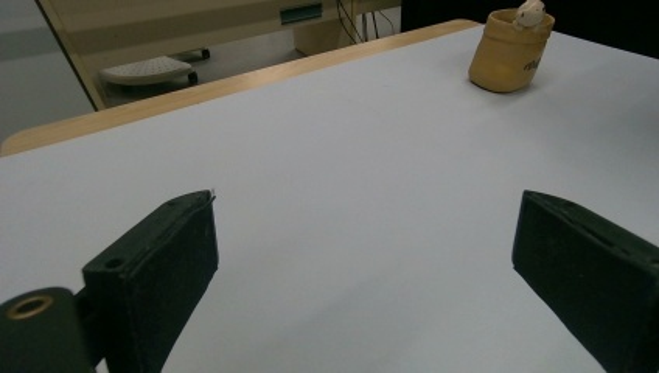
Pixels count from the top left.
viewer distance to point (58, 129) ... 15.6 inches
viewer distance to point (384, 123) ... 14.2 inches
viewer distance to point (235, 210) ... 10.5 inches
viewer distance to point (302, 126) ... 14.1 inches
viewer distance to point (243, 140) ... 13.3 inches
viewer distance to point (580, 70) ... 18.1 inches
